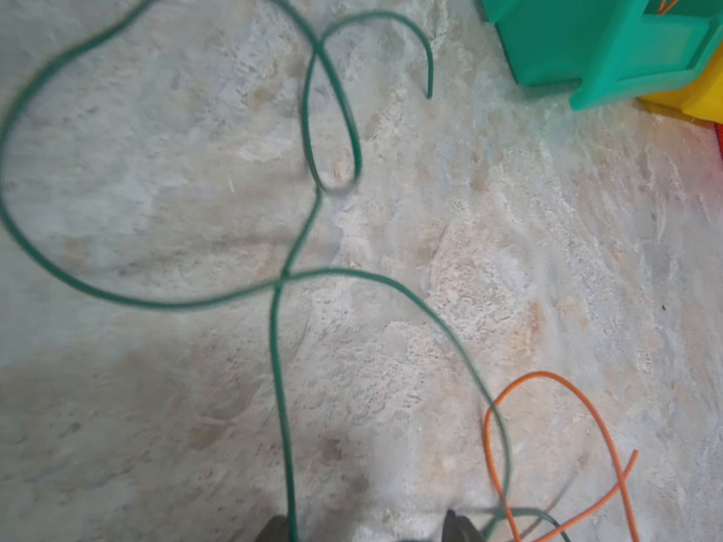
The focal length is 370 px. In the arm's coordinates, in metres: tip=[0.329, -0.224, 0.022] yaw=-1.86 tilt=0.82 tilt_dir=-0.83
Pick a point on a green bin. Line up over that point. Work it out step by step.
Green bin: pixel (582, 26)
Going straight down, the gripper lands at: (350, 516)
Gap right in the image ≈ 0.075 m
Gap up in the image ≈ 0.160 m
Image right, in the arm's axes = (cos(yaw), sin(yaw)) = (cos(-1.86), sin(-1.86)) = (-0.285, -0.958)
Image up, in the arm's axes = (-sin(yaw), cos(yaw)) = (0.958, -0.285)
Move = gap right * image right + gap up * image up = 0.075 * (-0.285, -0.958) + 0.160 * (0.958, -0.285) = (0.132, -0.117) m
Target = tip + move = (0.329, -0.224) + (0.132, -0.117) = (0.461, -0.341) m
Distance to move = sqrt(0.132^2 + (-0.117)^2) = 0.176 m
Lined up already (within 0.02 m)? 0.176 >= 0.02, so no
